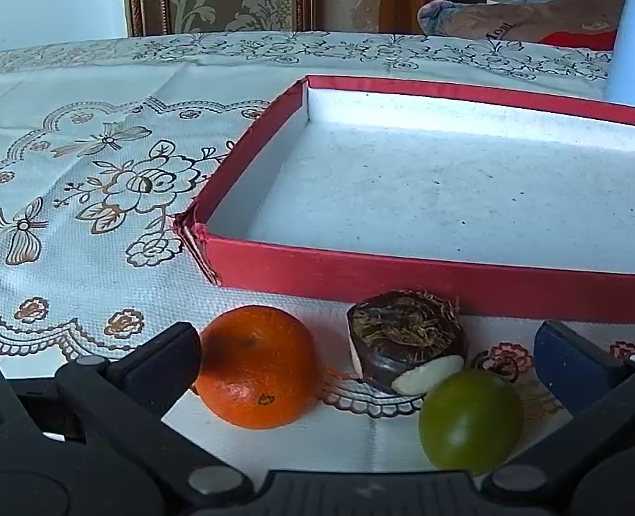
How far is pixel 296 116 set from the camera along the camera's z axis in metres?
0.345

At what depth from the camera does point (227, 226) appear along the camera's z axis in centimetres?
24.6

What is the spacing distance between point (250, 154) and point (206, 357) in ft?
0.477

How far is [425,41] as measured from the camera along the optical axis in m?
0.573

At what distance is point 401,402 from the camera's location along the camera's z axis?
181mm

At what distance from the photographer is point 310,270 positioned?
0.205m

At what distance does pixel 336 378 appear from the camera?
191 mm

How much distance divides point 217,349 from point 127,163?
0.698ft

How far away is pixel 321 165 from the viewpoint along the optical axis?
31.6cm

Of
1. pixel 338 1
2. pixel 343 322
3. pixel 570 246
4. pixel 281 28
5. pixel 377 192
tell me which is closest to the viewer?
pixel 343 322

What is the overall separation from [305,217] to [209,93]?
8.54 inches

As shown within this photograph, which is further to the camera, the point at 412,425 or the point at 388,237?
the point at 388,237

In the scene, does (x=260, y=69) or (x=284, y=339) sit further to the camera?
(x=260, y=69)

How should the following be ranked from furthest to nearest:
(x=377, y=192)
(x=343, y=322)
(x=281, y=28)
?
1. (x=281, y=28)
2. (x=377, y=192)
3. (x=343, y=322)

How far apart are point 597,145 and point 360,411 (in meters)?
0.271

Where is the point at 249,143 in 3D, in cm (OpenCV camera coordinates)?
(-3.8, -6.3, 28.2)

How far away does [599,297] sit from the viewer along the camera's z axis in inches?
7.47

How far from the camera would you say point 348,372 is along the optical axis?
0.193 metres

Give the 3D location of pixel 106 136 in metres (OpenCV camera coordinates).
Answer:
(-0.158, -0.086, 0.357)

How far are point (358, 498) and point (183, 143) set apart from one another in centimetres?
32.6

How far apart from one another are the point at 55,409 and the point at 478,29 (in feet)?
3.626

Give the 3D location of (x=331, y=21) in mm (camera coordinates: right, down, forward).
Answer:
(25, -556, 1140)

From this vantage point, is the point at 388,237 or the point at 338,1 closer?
the point at 388,237
